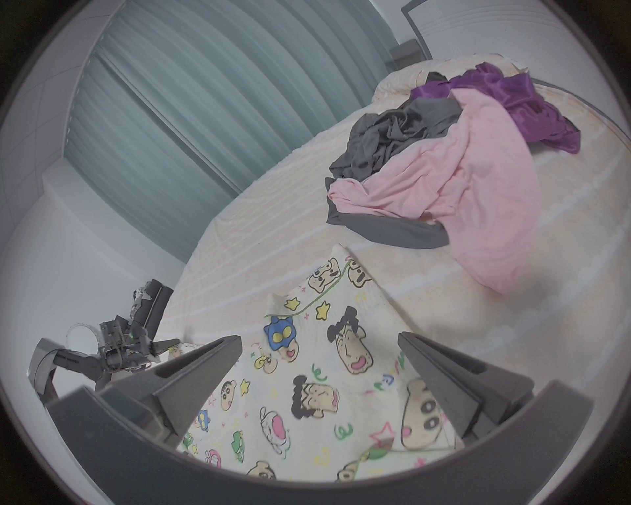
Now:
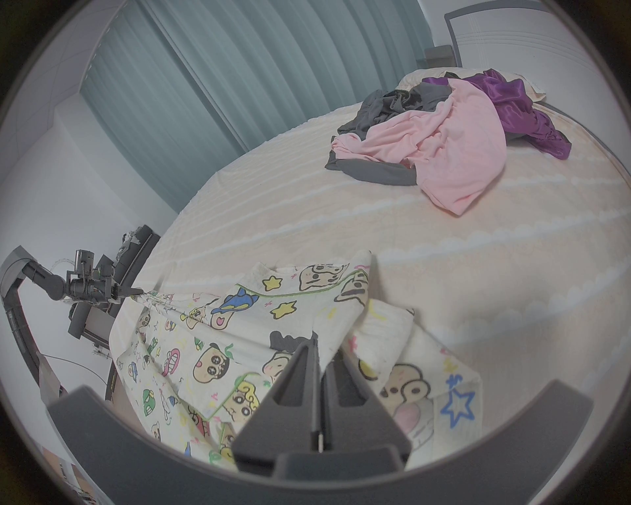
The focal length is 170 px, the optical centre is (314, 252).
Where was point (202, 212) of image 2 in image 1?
[206, 274]
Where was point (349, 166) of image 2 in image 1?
[357, 223]
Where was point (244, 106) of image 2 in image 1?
[226, 149]
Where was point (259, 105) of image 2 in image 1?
[241, 144]
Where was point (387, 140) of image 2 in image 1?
[399, 188]
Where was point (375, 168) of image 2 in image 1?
[391, 228]
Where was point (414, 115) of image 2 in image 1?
[426, 149]
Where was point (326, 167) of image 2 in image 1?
[328, 221]
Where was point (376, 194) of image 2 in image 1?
[400, 266]
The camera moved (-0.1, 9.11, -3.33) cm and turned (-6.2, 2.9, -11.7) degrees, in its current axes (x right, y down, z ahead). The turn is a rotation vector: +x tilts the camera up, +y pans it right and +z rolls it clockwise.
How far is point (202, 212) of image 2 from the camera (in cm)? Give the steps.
Same point in image 1: (206, 274)
Lens distortion: too large to triangulate
Depth ≈ 58.4 cm
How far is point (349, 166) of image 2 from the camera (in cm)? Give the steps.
Same point in image 1: (357, 223)
Lens distortion: too large to triangulate
Depth ≈ 26.4 cm
